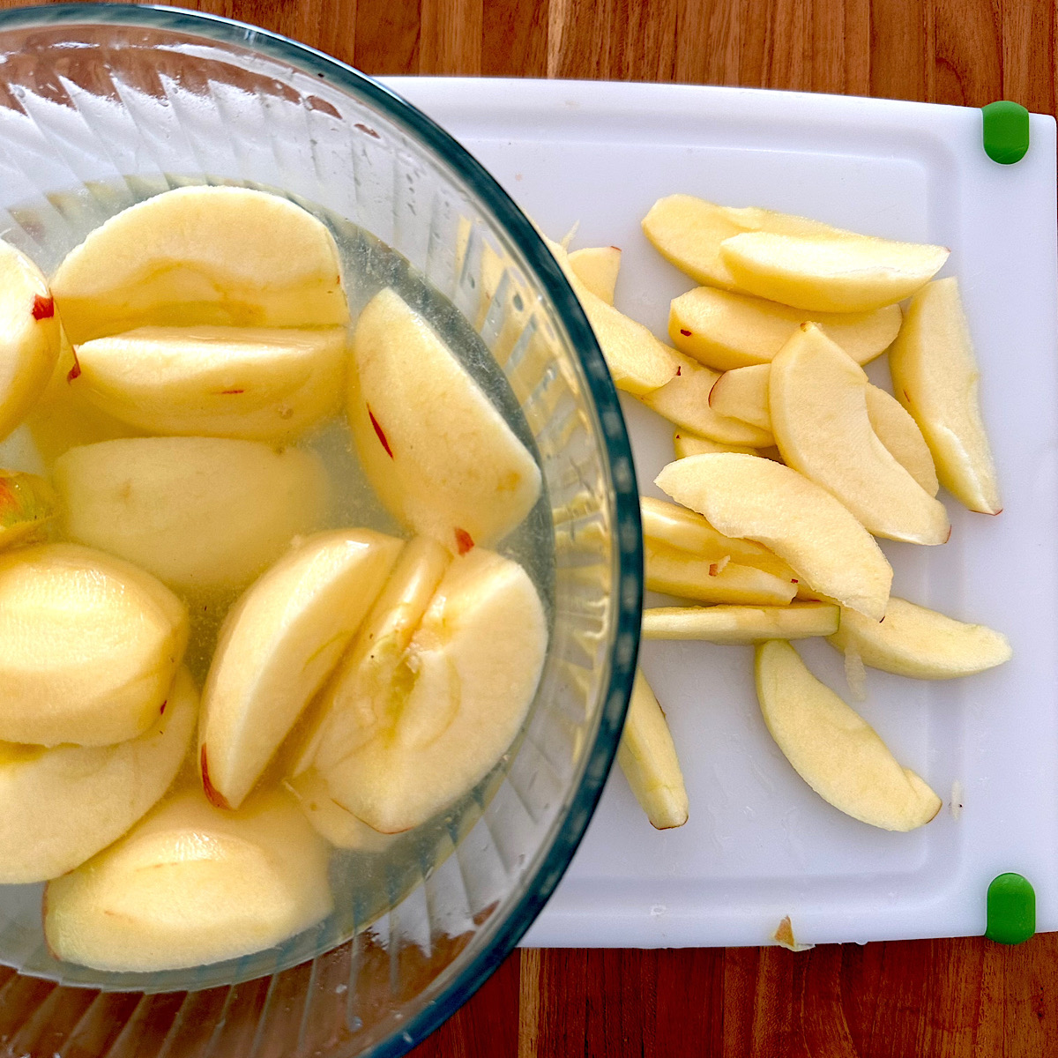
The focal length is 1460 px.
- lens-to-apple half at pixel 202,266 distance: 34 cm
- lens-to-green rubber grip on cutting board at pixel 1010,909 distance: 44 cm
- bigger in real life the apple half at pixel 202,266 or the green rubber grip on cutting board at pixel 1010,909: the apple half
